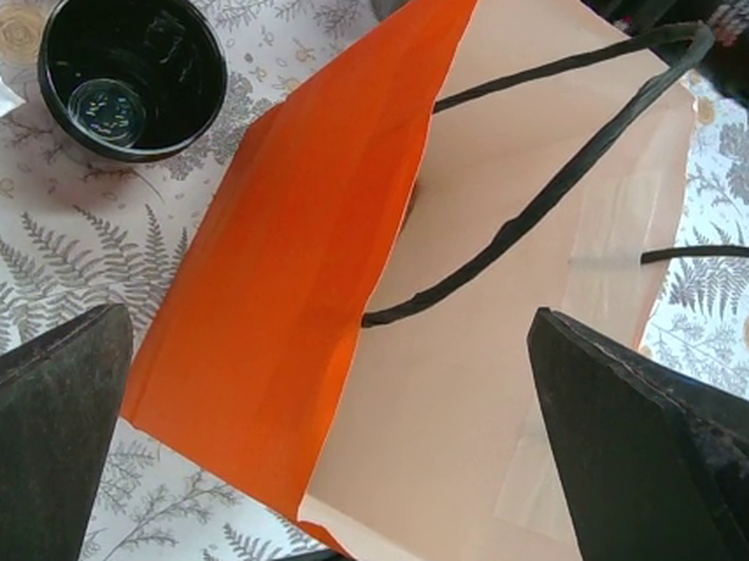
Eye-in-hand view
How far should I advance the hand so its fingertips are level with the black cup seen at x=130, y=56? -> about 0.252 meters
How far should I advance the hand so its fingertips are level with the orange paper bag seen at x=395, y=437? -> about 0.065 meters
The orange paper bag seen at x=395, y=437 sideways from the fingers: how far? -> 0.030 meters to the right
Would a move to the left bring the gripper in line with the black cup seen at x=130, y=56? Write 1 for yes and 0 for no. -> 1
